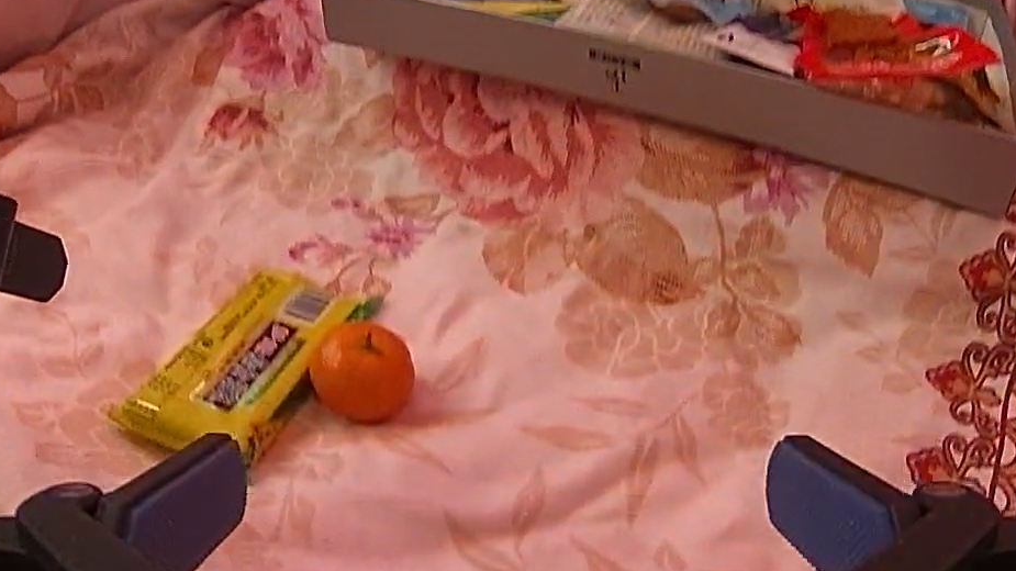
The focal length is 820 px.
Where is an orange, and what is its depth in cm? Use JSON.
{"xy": [363, 367], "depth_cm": 27.3}
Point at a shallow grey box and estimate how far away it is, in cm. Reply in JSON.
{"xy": [929, 154], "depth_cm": 30.0}
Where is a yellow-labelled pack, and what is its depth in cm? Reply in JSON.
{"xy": [234, 382], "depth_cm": 27.4}
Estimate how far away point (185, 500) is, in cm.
10.0
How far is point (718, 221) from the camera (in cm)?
35.3
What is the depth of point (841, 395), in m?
0.297
